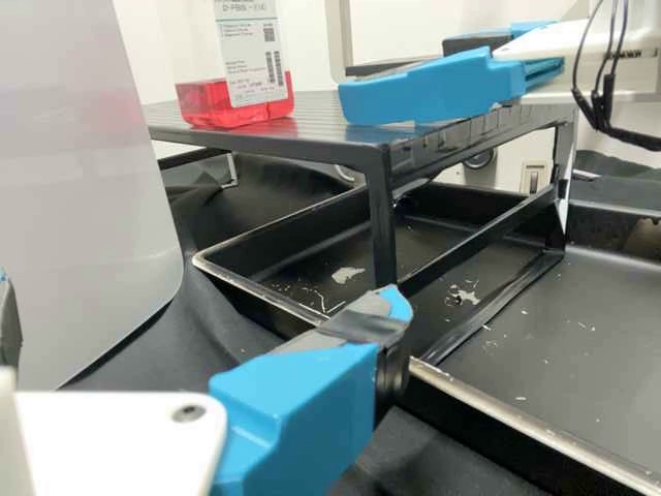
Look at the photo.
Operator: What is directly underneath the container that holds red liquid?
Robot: The container of red liquid is on a black slatted rack.
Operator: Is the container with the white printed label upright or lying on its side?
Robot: The container is upright.
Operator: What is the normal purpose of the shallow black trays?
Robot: Holding or carrying items
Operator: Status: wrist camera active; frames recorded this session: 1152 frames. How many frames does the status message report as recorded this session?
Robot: The status message reports 1152 frames recorded this session.
Operator: In this image, is pixel (68, 164) over 10 cm away from the camera? True or false?
Robot: True.
Operator: quick q: the black tray at (537, 342) under 10 cm from the cam? True or false?
Robot: False.
